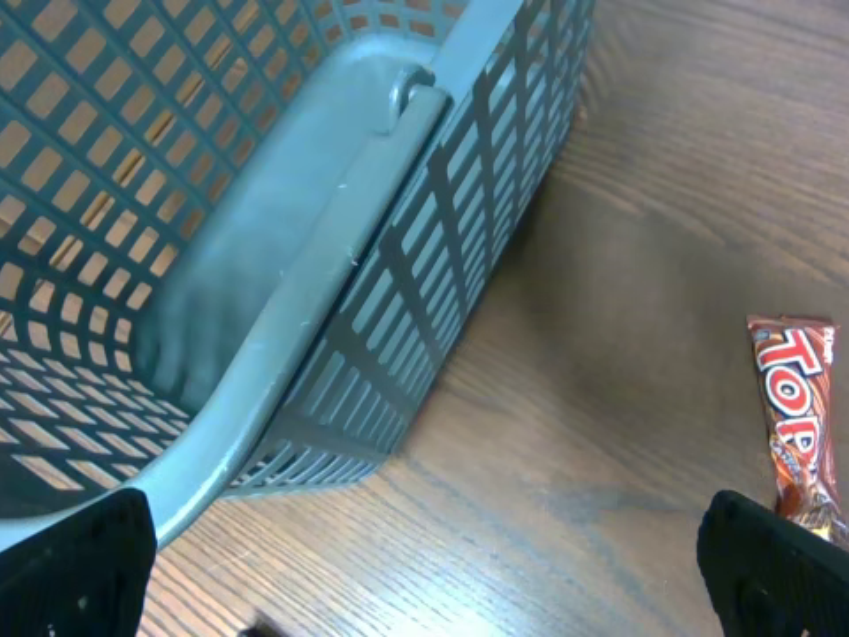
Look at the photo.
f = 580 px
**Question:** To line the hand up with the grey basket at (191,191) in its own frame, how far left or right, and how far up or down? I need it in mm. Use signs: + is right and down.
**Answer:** [-179, 34]

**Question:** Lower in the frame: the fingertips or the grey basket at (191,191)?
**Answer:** the fingertips

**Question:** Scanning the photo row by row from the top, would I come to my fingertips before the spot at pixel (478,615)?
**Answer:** yes

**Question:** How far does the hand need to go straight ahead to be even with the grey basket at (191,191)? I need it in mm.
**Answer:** 370

